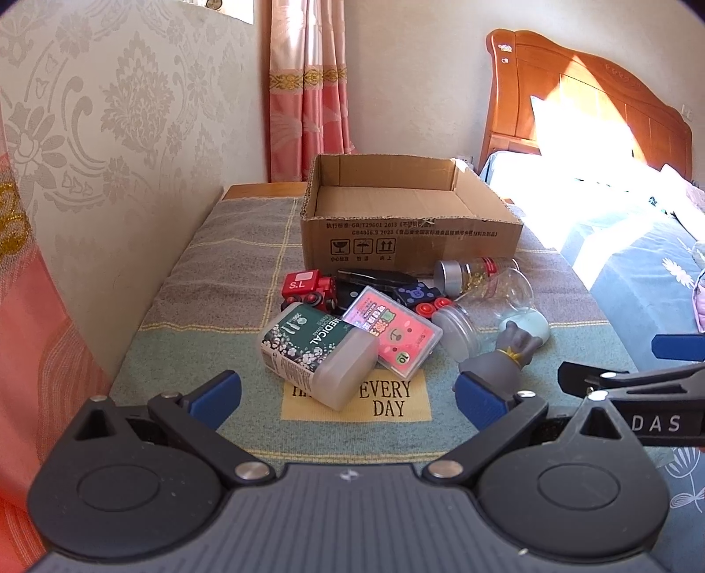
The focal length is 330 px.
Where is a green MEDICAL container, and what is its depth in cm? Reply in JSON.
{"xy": [317, 353], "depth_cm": 24.1}
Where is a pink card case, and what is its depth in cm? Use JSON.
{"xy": [392, 337], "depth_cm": 28.6}
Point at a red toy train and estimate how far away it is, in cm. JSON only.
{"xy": [309, 289], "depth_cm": 31.1}
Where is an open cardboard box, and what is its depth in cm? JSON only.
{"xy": [410, 229], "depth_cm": 33.4}
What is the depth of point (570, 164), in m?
1.161
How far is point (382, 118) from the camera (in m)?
1.375
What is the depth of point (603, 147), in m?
1.134
